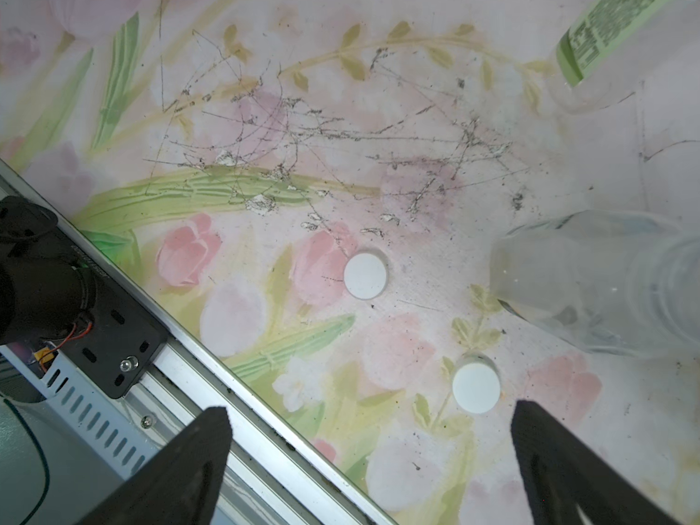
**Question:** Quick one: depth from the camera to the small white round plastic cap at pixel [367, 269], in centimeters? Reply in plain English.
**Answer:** In this image, the depth of the small white round plastic cap at pixel [367, 269] is roughly 26.8 centimeters.

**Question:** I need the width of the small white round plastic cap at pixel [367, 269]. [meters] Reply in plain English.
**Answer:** Side to side, the width of the small white round plastic cap at pixel [367, 269] is about 0.038 meters.

